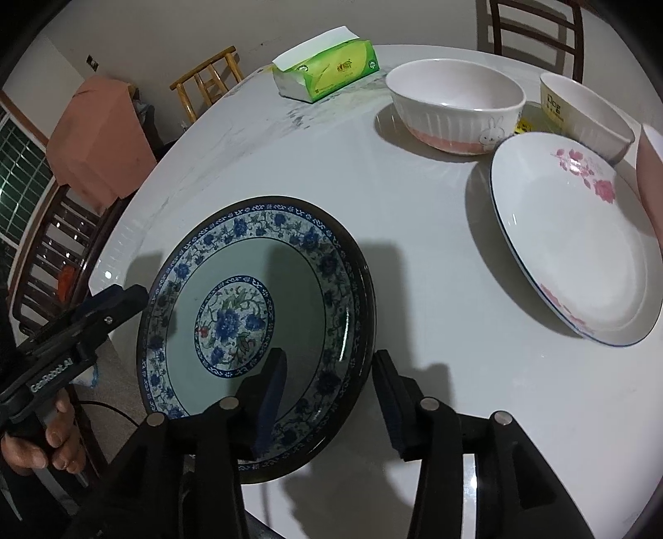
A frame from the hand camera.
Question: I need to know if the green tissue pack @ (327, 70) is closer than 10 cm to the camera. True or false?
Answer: false

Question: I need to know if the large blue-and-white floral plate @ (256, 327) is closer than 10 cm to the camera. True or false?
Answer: false

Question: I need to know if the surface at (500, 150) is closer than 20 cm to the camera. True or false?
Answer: true

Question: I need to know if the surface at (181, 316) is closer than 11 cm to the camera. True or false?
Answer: false

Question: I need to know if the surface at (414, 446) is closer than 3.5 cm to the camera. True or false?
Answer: false

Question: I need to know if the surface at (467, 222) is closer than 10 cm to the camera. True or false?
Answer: false

